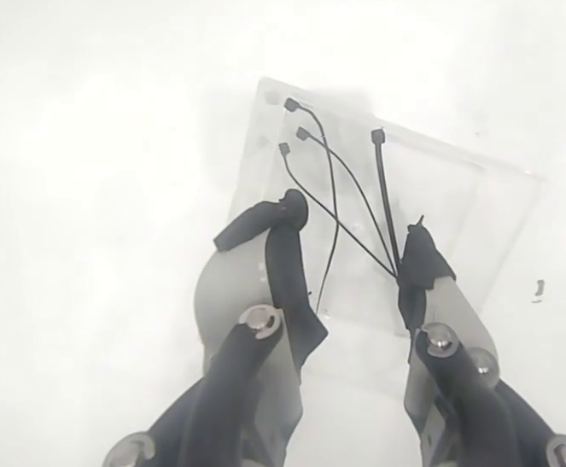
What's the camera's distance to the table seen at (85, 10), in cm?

16.4 centimetres.

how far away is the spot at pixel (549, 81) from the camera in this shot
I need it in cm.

13.6 centimetres.

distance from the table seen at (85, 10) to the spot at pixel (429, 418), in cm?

18.4 centimetres.

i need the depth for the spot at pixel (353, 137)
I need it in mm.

156 millimetres.

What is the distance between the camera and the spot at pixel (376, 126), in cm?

15.3 centimetres.

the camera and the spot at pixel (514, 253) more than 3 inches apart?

Yes.

